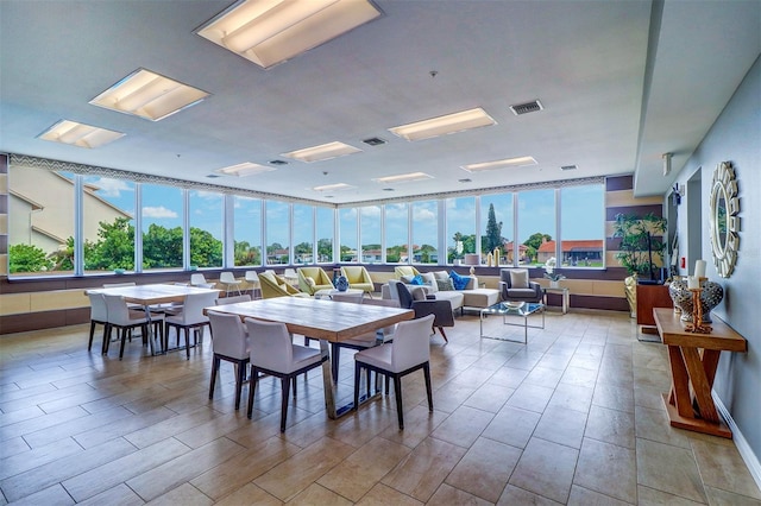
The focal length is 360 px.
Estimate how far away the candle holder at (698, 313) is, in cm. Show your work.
Edge pixels: (700, 288), (694, 333)
Real size ≈ 34.2 cm
Size in the image = √((700 − 694)² + (333 − 288)²) = 45 px
Depth = focal length × real size / size in the image = 360 × 34.2 / 45 = 273.6 cm
